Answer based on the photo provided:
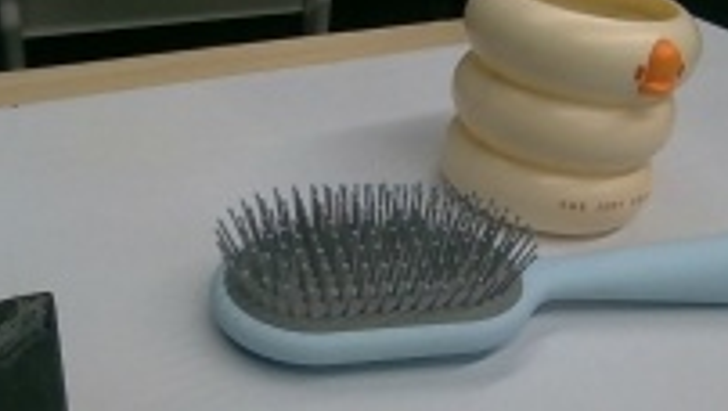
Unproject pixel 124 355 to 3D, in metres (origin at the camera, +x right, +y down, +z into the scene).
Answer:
(-0.081, 0.051, 0.262)

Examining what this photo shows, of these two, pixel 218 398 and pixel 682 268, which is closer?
pixel 218 398

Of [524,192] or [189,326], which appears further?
[524,192]

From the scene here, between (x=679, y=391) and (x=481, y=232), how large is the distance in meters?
0.093

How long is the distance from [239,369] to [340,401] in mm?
36

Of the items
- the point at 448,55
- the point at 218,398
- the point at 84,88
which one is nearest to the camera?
the point at 218,398

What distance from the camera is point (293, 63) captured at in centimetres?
57.3

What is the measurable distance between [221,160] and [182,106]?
0.207 ft

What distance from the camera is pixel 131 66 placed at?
53.1 cm

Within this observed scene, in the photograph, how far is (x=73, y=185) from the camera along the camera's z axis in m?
0.353

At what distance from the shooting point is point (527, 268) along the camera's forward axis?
0.300m

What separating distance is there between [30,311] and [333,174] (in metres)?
0.310

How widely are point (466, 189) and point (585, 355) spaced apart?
102 millimetres

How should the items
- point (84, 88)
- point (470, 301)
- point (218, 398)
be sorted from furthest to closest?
point (84, 88) → point (470, 301) → point (218, 398)

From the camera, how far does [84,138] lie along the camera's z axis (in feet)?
1.284

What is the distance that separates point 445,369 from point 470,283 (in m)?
0.032

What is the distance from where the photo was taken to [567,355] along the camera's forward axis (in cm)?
29.1

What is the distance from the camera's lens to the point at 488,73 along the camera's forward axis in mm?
342

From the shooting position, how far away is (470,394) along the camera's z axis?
0.869 feet

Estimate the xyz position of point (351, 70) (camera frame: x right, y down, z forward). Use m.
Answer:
(-0.008, -0.086, 0.513)

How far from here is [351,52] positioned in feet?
1.994

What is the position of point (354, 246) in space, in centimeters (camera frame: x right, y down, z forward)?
(-0.3, 1.5, 27.6)

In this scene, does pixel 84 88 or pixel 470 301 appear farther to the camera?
pixel 84 88
